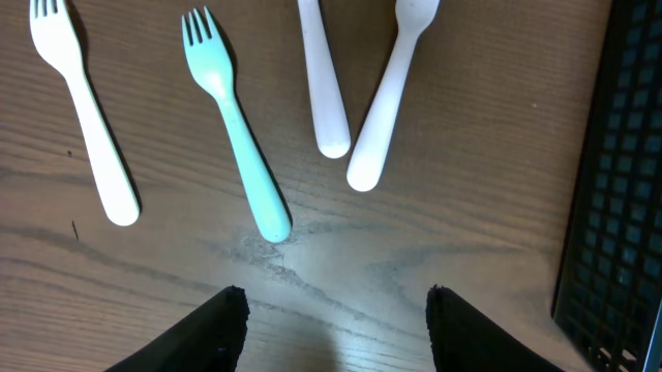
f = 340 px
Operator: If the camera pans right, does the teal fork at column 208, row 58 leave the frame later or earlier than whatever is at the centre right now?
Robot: Earlier.
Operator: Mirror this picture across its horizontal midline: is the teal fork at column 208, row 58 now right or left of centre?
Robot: Left.
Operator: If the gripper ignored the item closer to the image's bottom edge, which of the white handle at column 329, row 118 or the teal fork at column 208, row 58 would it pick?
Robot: The teal fork.
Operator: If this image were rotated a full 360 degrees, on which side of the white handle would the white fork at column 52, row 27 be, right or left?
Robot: Left.
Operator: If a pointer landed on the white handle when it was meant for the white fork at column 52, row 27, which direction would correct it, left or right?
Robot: Left.
